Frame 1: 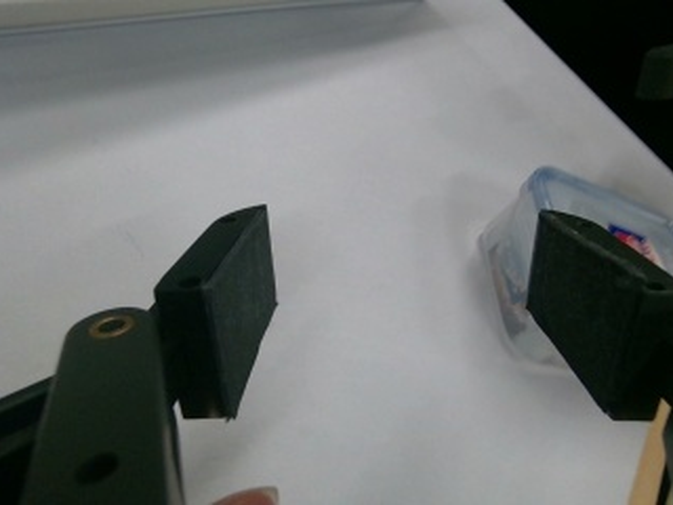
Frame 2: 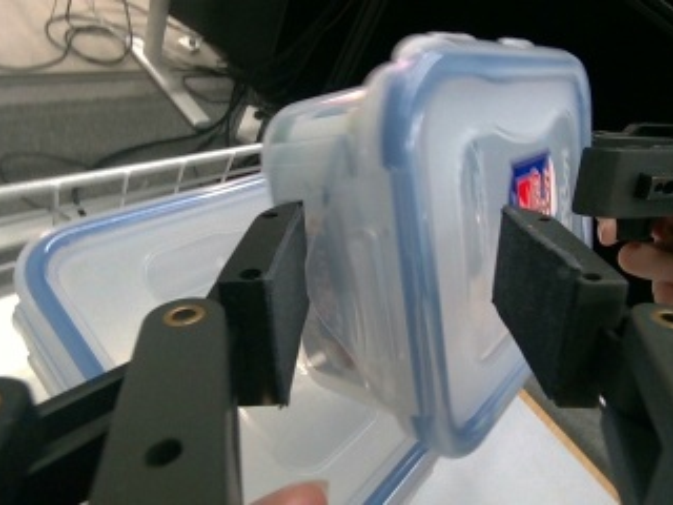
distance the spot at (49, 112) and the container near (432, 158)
65.6 inches.
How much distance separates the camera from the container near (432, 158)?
3.9 inches.
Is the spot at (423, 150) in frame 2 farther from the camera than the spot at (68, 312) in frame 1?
No.
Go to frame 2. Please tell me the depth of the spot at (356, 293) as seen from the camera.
4.7 inches.
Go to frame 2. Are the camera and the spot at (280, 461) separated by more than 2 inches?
Yes.
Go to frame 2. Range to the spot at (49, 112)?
57.1 inches.
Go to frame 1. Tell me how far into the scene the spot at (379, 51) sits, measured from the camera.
12.1 inches.
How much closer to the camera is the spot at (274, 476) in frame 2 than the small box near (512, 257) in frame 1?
3.8 inches.
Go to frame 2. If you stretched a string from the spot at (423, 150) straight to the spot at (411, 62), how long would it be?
0.7 inches.
